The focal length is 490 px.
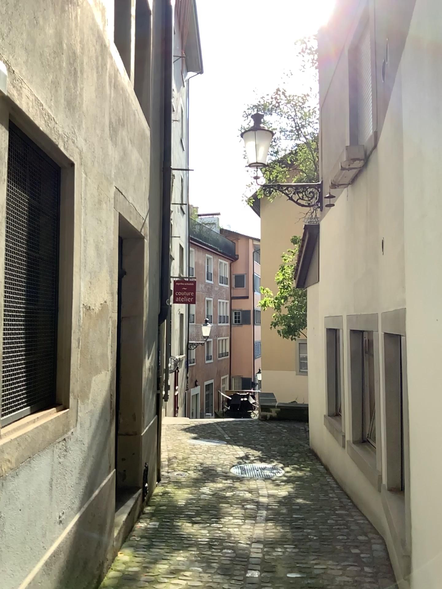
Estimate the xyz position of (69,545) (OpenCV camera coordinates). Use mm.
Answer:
(-794, 1312, 2551)

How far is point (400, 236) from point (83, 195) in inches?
72.3

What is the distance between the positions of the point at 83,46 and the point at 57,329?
5.41 feet

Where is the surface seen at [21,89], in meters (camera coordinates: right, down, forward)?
(-0.80, -0.81, 1.96)

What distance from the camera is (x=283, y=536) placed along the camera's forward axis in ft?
12.9

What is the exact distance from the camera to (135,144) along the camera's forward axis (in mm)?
4406

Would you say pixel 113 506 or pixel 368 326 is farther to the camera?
pixel 368 326

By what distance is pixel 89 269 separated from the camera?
2912mm

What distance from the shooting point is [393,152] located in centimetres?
316

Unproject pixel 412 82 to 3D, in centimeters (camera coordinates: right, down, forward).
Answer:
(88, -97, 227)

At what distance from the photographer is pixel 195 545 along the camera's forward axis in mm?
3744

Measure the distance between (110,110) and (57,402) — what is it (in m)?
2.15

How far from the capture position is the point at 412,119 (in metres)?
2.31

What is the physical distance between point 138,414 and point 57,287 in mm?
2442

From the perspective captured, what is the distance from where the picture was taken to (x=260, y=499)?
192 inches

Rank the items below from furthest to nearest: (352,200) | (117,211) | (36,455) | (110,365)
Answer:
(352,200) > (117,211) > (110,365) > (36,455)

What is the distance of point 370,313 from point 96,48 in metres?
2.84

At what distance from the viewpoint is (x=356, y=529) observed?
13.4 ft

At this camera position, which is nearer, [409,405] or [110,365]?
[409,405]

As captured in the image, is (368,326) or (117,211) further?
(368,326)

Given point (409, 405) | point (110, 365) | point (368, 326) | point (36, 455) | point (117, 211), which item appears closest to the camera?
point (36, 455)

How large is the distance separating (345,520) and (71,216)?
3.47m

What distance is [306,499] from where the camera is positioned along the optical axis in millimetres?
4883
